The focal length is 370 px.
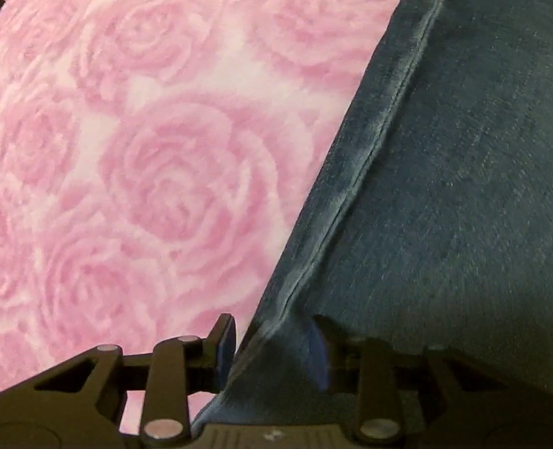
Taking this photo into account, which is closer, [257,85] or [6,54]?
[257,85]

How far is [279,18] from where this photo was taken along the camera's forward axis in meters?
0.190

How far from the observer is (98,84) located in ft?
0.742

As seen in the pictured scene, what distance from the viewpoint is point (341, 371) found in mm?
97

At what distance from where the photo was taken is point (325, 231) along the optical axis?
17.4 cm

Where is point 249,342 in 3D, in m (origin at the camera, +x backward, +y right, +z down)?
(-0.177, -0.014, 0.059)

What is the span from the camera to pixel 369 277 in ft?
0.551

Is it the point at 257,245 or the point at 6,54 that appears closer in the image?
the point at 257,245

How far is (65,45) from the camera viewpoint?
243mm

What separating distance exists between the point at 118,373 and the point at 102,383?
0.037 ft

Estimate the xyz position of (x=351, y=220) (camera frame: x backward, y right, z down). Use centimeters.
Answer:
(-17.0, 3.5, -0.2)

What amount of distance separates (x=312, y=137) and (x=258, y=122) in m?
0.030

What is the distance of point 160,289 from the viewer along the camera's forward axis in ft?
0.657

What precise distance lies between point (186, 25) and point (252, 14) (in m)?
0.046

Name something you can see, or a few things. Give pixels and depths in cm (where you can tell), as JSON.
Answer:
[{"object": "pink rose-print blanket", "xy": [121, 176], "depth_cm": 21.3}, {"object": "jeans", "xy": [503, 156]}]

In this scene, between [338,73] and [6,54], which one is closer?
[338,73]

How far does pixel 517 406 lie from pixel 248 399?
0.142 m

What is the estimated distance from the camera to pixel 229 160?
193 mm
